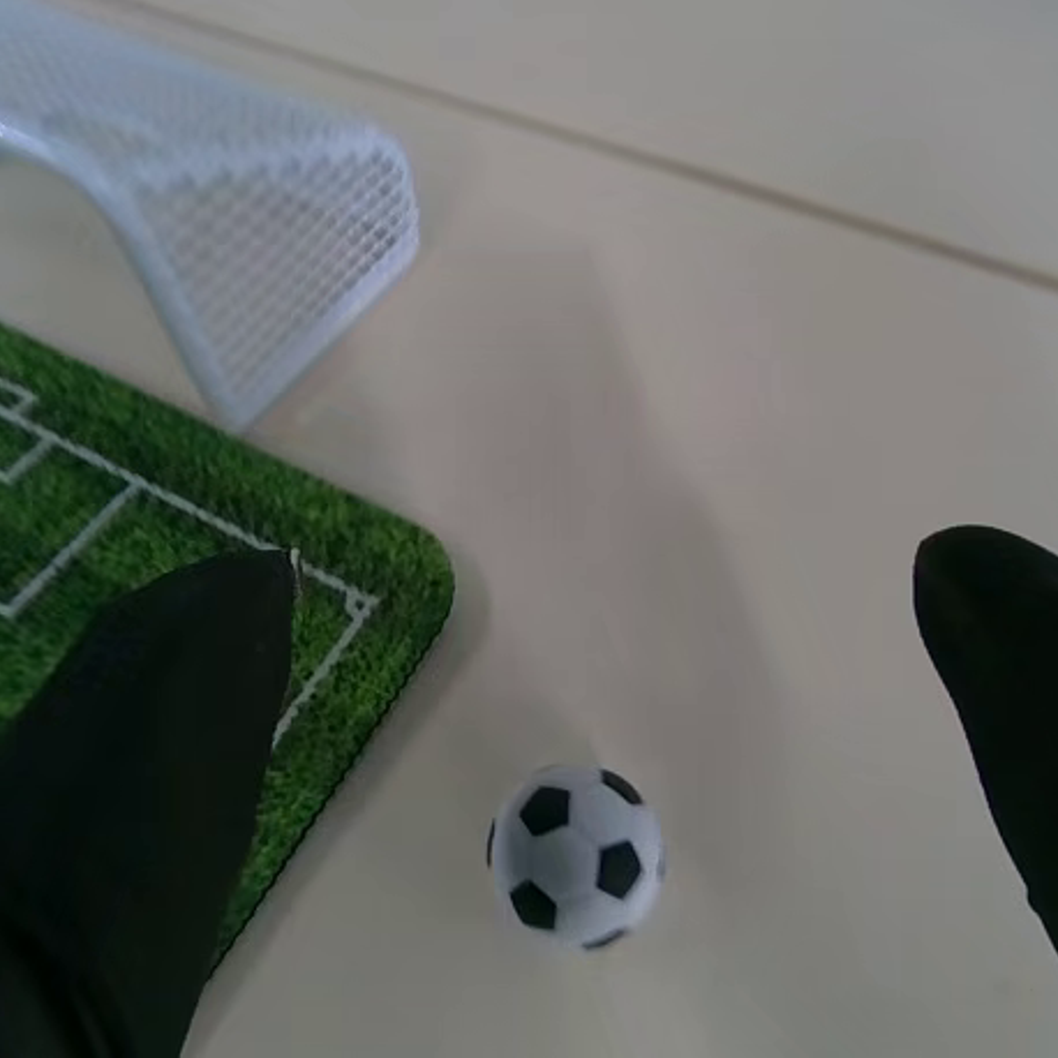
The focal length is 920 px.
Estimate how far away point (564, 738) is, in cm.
14.9
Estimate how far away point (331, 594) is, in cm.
16.4
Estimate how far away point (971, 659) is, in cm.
9.0
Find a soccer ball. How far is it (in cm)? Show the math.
Pixel: (574, 851)
Endpoints: (517, 795), (643, 920)
Size in pixels = √((643 − 517)² + (920 − 795)²) = 177 px
Real size ≈ 2.3 cm
Distance from the camera = focal length × real size ÷ size in pixels = 920 × 2.3 ÷ 177 = 12.0 cm
